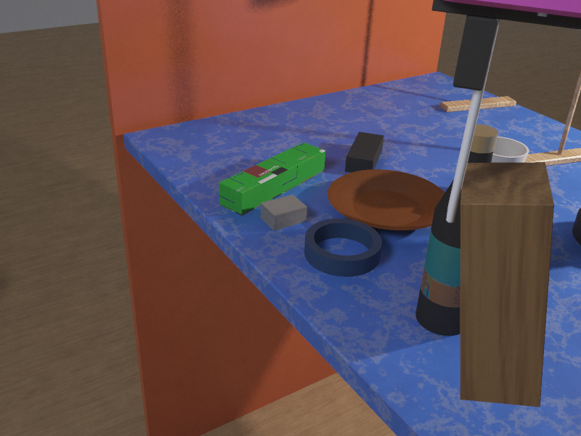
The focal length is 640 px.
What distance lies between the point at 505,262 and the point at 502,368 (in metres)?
0.068

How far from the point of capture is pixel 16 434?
162.8cm

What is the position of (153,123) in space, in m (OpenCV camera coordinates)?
(-0.250, -0.171, 1.160)

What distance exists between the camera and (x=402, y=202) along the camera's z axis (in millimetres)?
940

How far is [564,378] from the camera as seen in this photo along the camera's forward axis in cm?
65.1

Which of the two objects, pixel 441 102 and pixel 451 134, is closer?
pixel 451 134

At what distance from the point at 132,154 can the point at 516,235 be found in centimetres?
88.3

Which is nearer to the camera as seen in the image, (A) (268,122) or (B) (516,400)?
(B) (516,400)

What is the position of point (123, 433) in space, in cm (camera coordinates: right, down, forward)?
(-43.2, 55.6, 164.3)

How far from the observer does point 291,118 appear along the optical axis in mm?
1205

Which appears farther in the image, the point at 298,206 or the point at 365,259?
the point at 298,206

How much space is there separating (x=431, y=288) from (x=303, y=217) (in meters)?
0.255

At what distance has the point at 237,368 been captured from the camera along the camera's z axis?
1606 millimetres

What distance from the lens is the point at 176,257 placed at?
1332 millimetres

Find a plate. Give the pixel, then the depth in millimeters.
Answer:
(386,199), 946 millimeters

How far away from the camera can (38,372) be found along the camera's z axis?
1.812 metres

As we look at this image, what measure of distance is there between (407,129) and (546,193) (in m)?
0.880

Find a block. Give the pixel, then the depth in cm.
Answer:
(283, 212), 86.2 cm

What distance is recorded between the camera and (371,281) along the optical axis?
30.62 inches

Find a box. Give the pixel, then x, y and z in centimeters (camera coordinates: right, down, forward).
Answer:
(271, 178), at (-2.8, -5.7, 91.8)
